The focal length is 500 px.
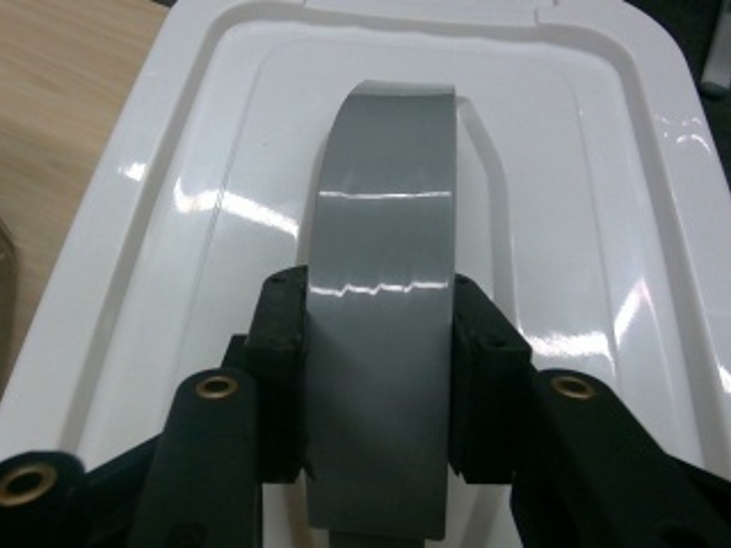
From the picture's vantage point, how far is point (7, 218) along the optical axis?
277 mm

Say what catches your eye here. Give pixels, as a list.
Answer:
- white lid (569,229)

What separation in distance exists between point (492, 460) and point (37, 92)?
386 mm

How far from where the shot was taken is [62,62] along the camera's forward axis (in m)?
0.34

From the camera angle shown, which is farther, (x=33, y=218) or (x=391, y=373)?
(x=33, y=218)

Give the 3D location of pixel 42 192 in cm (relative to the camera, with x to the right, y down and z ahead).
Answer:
(-19.9, -5.0, 28.7)

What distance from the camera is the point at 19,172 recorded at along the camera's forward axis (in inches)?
11.51

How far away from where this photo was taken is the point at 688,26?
5.124 feet

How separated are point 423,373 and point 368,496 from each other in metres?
0.02

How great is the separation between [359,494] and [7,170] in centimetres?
32.7

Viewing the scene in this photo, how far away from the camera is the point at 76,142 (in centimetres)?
30.8

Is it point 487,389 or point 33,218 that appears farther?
point 33,218

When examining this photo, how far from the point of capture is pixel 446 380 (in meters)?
0.07

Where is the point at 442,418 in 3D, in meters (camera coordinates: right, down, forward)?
(0.011, 0.022, 0.075)

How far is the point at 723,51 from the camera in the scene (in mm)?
1463

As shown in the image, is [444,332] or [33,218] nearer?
[444,332]

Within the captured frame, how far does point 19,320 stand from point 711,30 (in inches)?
75.65

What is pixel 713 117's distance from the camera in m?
1.37
